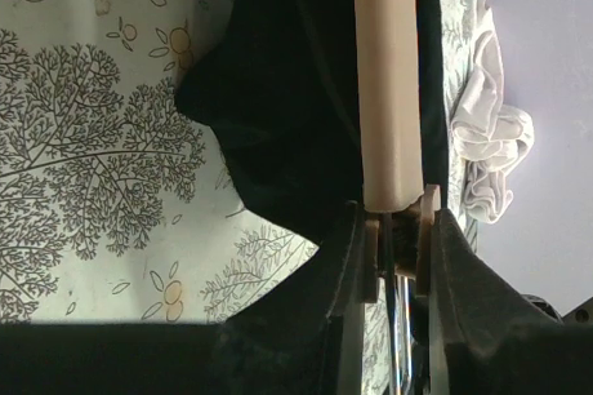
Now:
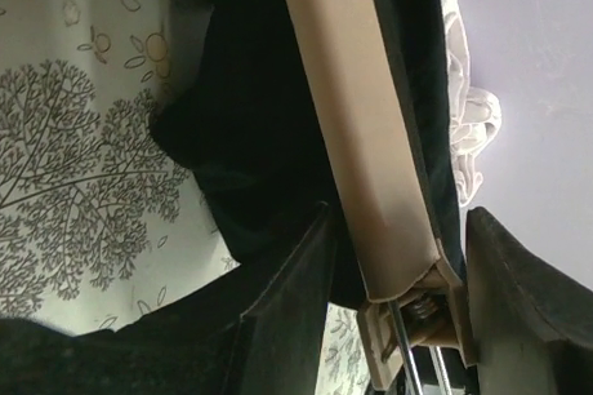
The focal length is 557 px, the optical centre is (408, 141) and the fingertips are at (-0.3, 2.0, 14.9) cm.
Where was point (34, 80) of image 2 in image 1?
[65, 60]
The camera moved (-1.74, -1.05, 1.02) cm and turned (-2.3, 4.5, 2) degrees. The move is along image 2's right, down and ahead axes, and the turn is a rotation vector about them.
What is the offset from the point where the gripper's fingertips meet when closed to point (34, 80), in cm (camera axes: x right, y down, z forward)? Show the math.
In image 1: (65, 60)
Lens distortion: small
Without the rotation = (65, 60) rotated by (2.3, -4.5, -2) degrees = (-4, 46)
Shift in x = -4 − 34 = -38 px
Pixels from centre = -4 − 408 = -412 px
Depth = (focal length × move right − pixels from centre × move ahead) ÷ shift = (557 × (-1.74) − (-412) × 1.02) ÷ (-38) = (-969.18 − (-420.24)) ÷ (-38) = -548.94 ÷ (-38) = 14.4 cm
Right of the camera = (x − centre x) × depth ÷ focal length = (34 − 408) × 14.4 ÷ 557 = -9.7 cm
Down from the camera = (y − centre y) × depth ÷ focal length = (80 − 141) × 14.4 ÷ 557 = -1.6 cm
Offset = (right, down, depth) − fingertips = (-9.7, -1.6, 14.4) − (-0.3, 2.0, 14.9) = (-9.4, -3.6, -0.5) cm
Would the fingertips close on that exact spot? no
